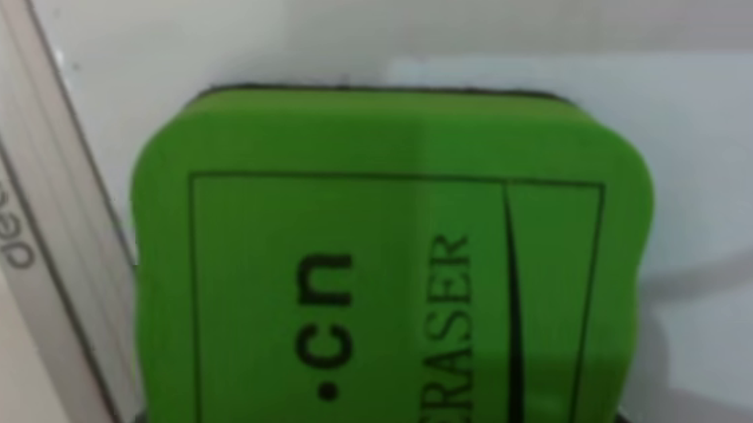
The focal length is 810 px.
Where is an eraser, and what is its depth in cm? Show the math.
Position in the image: (389, 325)
Opposite edges: (138, 325), (635, 325)
Size in pixels = 635 - 138 = 497 px
Real size ~ 5.3 cm
Depth = focal length * real size / size in pixels = 810 * 5.3 / 497 = 8.6 cm
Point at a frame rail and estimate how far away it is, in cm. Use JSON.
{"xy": [28, 229], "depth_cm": 10.8}
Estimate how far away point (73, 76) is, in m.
0.10
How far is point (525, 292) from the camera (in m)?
0.09
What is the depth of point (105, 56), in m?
0.10
